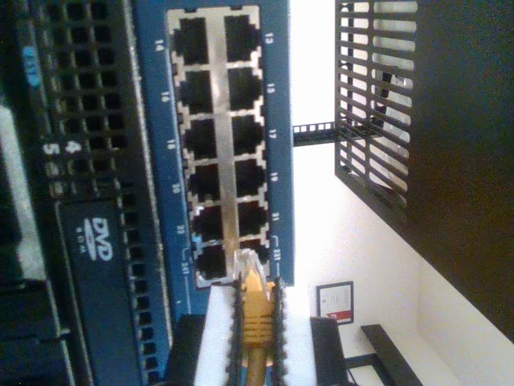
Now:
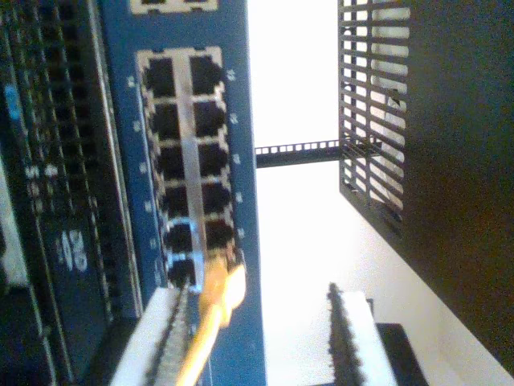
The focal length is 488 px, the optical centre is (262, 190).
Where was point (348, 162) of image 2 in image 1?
[345, 143]
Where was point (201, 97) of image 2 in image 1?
[237, 64]
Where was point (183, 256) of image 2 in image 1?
[213, 243]
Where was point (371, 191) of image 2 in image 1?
[371, 173]
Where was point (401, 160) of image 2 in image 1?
[406, 140]
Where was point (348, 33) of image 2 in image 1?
[346, 10]
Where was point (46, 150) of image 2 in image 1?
[68, 125]
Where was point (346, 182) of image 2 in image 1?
[342, 164]
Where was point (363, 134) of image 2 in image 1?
[363, 114]
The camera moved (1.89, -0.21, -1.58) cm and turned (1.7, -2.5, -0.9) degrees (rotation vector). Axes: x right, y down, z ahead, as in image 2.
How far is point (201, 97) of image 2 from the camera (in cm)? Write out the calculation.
Match in image 1: (237, 64)
Lens distortion: small
Corrected for the turn = (237, 64) rotated by (-1.7, 2.5, 0.9) degrees = (260, 79)
Parallax in x = 260 − 201 = 59 px
Pixels from centre = 260 − 262 = -2 px
Depth = (focal length × move right − pixels from centre × move ahead) ÷ parallax = (488 × 1.89 − (-2) × (-1.58)) ÷ 59 = (922.32 − 3.16) ÷ 59 = 919.16 ÷ 59 = 15.6 cm
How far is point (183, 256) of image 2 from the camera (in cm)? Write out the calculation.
Match in image 1: (213, 243)
Lens distortion: small
Corrected for the turn = (213, 243) rotated by (-1.7, 2.5, 0.9) degrees = (233, 257)
Parallax in x = 233 − 183 = 50 px
Pixels from centre = 233 − 262 = -29 px
Depth = (focal length × move right − pixels from centre × move ahead) ÷ parallax = (488 × 1.89 − (-29) × (-1.58)) ÷ 50 = (922.32 − 45.82) ÷ 50 = 876.5 ÷ 50 = 17.5 cm
